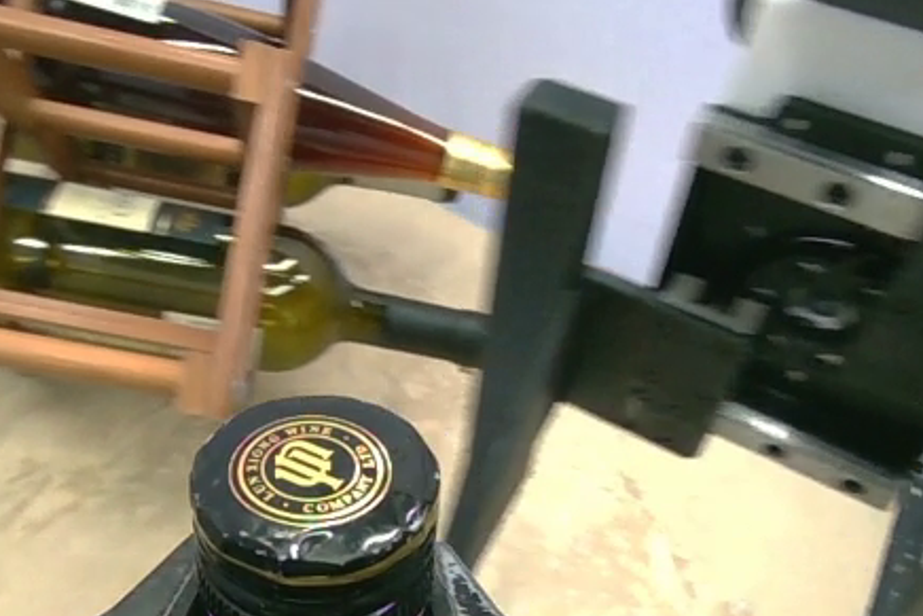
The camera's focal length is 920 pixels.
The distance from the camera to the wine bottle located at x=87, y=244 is 42.5 cm.
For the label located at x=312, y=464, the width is 1.9 cm.
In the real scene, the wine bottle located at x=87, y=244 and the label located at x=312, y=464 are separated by 35.0 cm, point to point.
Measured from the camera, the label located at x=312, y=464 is 10.9 cm away.
